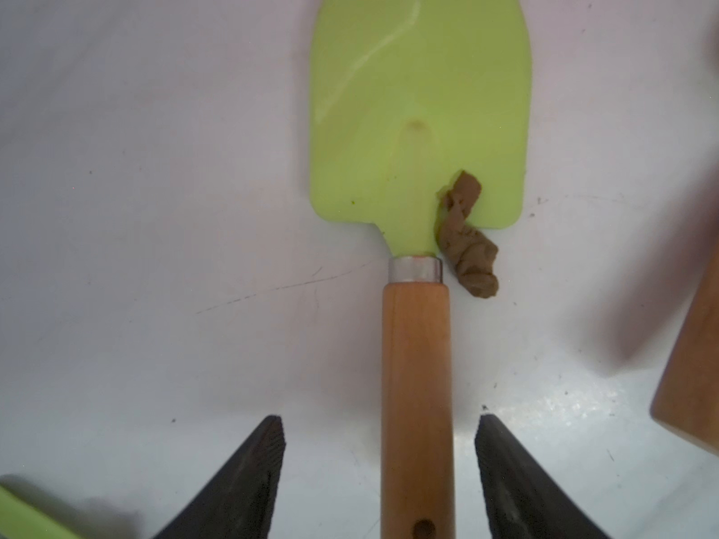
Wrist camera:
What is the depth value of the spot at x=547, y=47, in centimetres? It's about 9.5 cm away.
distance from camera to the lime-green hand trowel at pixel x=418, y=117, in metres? 0.092 m, roughly.
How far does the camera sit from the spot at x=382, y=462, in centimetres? Maybe 8.7 cm.
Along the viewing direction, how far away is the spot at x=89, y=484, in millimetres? 133 mm.
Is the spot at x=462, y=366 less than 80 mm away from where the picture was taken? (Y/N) N.
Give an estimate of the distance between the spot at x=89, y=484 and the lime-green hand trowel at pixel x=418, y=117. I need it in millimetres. The distance is about 184 mm.
